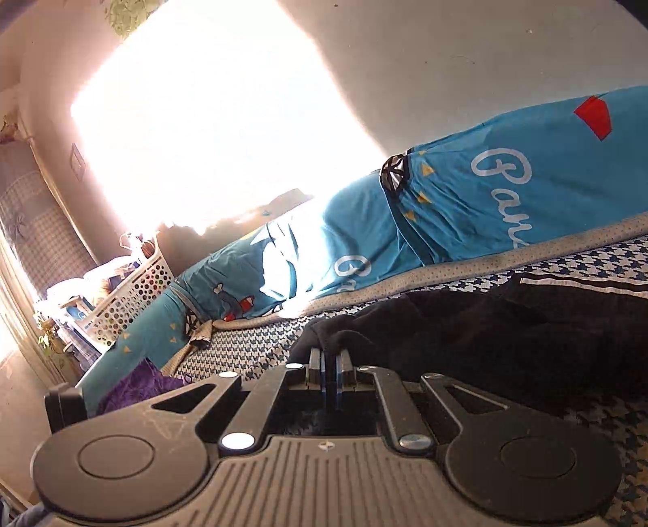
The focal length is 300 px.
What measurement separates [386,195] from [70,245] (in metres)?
1.58

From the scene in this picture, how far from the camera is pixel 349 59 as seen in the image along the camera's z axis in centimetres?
40.5

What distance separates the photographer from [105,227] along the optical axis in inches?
42.69

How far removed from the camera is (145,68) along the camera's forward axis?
0.55m

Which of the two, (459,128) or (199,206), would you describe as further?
(199,206)

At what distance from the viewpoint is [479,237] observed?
38.9 centimetres

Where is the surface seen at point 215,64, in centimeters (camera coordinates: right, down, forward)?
(-23.6, -46.5, 49.4)

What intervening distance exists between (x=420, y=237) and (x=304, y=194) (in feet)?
0.91

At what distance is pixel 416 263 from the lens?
455 millimetres

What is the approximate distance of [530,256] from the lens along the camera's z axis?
0.33 metres

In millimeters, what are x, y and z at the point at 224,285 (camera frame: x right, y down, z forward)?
(-257, 9, 745)

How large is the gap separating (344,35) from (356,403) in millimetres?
532

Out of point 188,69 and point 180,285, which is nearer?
point 188,69

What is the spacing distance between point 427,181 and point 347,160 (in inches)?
7.07

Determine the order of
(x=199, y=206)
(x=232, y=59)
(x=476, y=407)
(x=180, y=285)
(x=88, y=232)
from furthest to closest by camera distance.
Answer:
(x=88, y=232) → (x=180, y=285) → (x=199, y=206) → (x=232, y=59) → (x=476, y=407)

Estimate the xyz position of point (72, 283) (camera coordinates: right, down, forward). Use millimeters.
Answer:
(-718, 4, 634)

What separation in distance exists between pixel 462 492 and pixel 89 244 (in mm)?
1789

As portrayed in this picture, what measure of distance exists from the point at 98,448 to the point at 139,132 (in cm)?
94.6

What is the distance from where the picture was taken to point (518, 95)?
0.33 meters

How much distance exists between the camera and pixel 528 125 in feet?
0.97

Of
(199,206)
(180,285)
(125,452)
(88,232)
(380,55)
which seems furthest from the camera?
(88,232)

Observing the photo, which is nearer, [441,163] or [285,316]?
[441,163]

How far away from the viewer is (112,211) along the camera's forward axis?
0.98m
